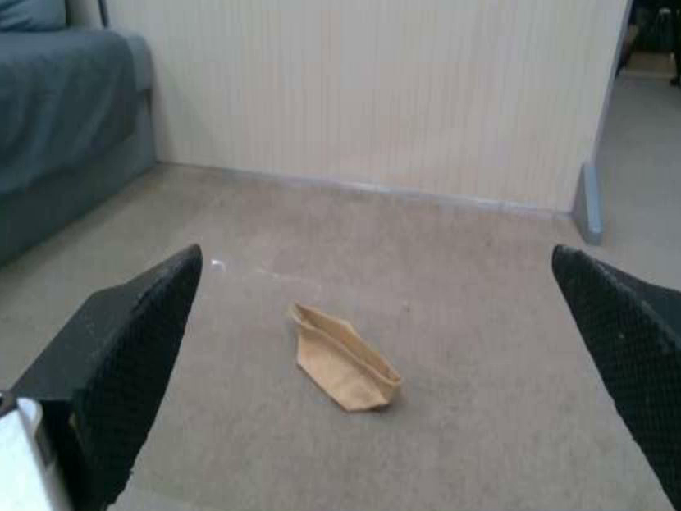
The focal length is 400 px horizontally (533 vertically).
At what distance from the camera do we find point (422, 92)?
1017 mm

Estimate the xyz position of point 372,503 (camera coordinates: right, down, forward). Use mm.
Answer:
(36, 210, 454)

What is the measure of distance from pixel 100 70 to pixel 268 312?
2.093 feet

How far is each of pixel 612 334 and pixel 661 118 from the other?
2408 millimetres

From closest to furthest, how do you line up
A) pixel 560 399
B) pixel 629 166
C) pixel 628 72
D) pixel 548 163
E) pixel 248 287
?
pixel 560 399 → pixel 248 287 → pixel 548 163 → pixel 629 166 → pixel 628 72

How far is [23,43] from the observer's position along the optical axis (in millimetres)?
853

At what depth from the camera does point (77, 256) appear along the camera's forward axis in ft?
2.79

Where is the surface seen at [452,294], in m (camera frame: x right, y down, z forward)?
(0.211, 0.054, 0.755)

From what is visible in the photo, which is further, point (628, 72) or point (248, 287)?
point (628, 72)

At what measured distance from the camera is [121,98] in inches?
40.31

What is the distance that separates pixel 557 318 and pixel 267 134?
81.9 cm

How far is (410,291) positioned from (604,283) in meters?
0.66

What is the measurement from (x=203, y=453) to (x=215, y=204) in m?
0.64

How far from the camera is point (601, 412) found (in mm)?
562

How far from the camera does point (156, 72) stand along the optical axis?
115.7cm

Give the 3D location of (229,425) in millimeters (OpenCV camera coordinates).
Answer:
(-142, 163, 516)

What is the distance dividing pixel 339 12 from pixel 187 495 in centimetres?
86.5

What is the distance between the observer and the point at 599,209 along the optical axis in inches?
36.39

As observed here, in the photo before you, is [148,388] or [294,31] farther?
[294,31]

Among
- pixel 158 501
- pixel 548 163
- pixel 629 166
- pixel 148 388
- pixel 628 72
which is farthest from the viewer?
pixel 628 72

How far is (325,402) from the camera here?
54.9 centimetres

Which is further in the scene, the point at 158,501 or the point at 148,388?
the point at 158,501

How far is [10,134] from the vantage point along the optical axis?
28.88 inches
